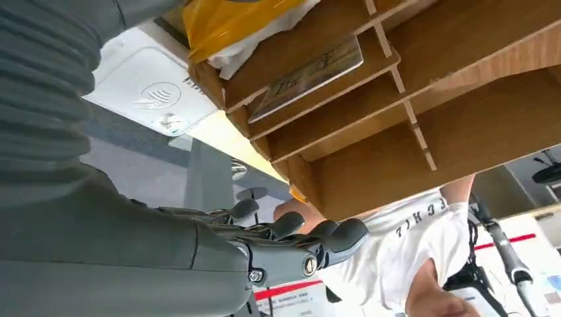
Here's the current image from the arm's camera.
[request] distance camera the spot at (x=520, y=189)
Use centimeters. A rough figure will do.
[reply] About 212 cm from the camera.
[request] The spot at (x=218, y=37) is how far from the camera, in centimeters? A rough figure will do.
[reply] 16 cm.
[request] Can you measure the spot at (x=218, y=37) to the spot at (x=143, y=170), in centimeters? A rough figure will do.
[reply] roughly 187 cm
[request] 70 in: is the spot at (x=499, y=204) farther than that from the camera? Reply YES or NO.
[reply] YES
